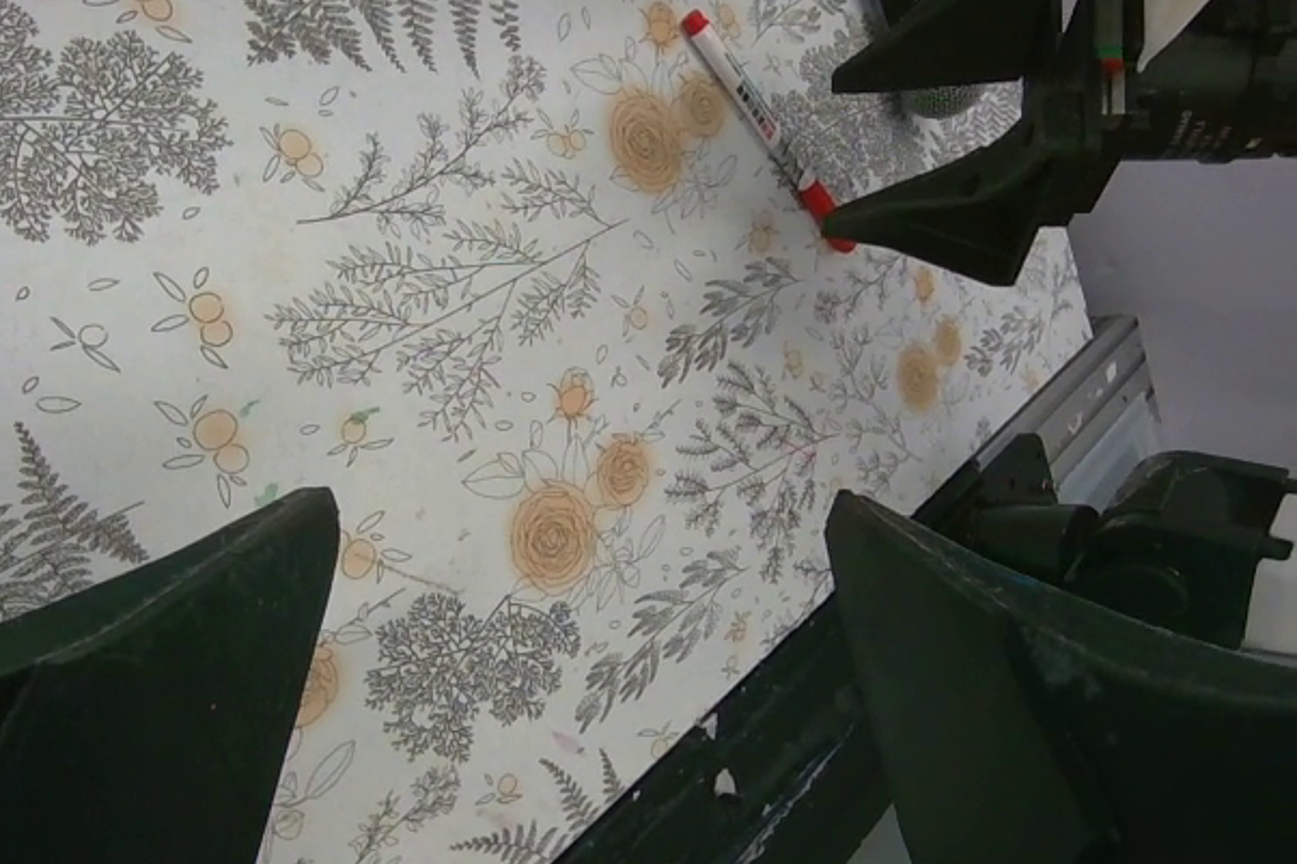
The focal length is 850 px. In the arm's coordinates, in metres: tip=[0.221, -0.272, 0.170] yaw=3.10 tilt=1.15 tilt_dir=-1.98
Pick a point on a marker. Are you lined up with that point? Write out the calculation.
Marker: pixel (752, 100)
Spot straight below the gripper: (291, 517)
Error right in the image ≈ 0.195 m
Error up in the image ≈ 0.195 m
Image right, in the arm's axes = (cos(yaw), sin(yaw)) = (cos(3.10), sin(3.10)) = (-0.999, 0.042)
Image up, in the arm's axes = (-sin(yaw), cos(yaw)) = (-0.042, -0.999)
Move = error right · image right + error up · image up = 0.195 · (-0.999, 0.042) + 0.195 · (-0.042, -0.999) = (-0.203, -0.187) m
Goal = tip + move = (0.221, -0.272) + (-0.203, -0.187) = (0.018, -0.459) m
Distance to move = √((-0.203)² + (-0.187)²) = 0.276 m
Lined up (within 0.02 m)? 0.276 ≥ 0.02, so no
